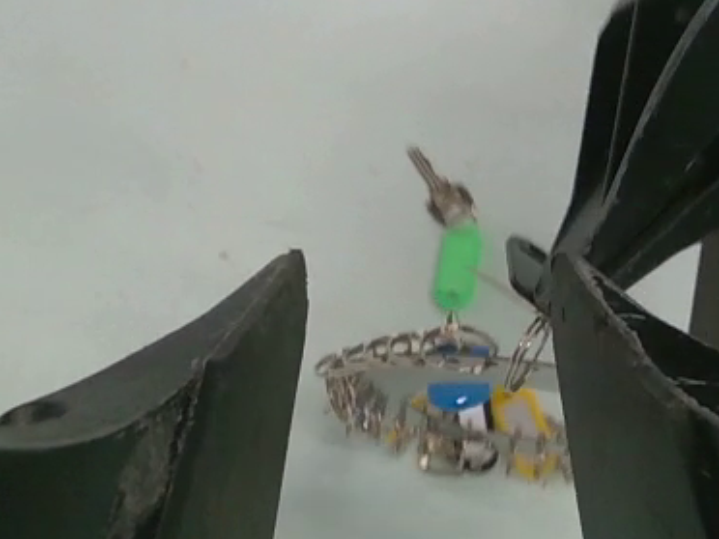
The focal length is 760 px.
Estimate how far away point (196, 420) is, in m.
0.082
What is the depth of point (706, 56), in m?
0.139
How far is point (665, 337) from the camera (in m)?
0.100
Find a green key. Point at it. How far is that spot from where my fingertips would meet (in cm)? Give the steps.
Where the fingertips would meet: at (424, 271), depth ≈ 14.9 cm
Green key: at (455, 286), depth ≈ 39.7 cm
Ahead = object depth − fingertip depth = 39.7 − 14.9 = 24.8 cm
Right of the fingertips ≈ 1.3 cm
Down from the fingertips ≈ 3.7 cm
Distance = √(ahead² + right² + down²) = √(24.8² + 1.3² + 3.7²) = 25.1 cm
